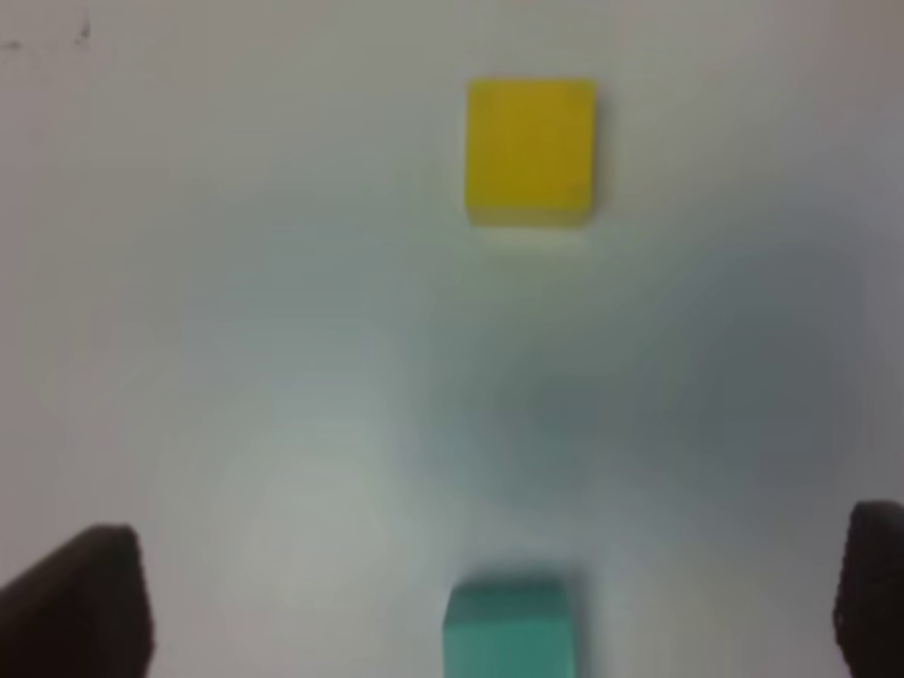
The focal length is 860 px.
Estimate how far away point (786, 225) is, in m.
0.295
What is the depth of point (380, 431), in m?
0.292
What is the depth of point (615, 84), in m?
0.305
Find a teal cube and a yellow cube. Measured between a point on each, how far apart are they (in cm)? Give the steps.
Teal cube: pixel (509, 630), depth ~ 26.5 cm
Yellow cube: pixel (531, 151), depth ~ 27.3 cm
Gap in the image plane ~ 14.9 cm
Depth gap = 27.3 - 26.5 = 0.8 cm
Distance = sqrt(gap in the image plane**2 + depth gap**2) = sqrt(14.9**2 + 0.8**2) = 14.9 cm
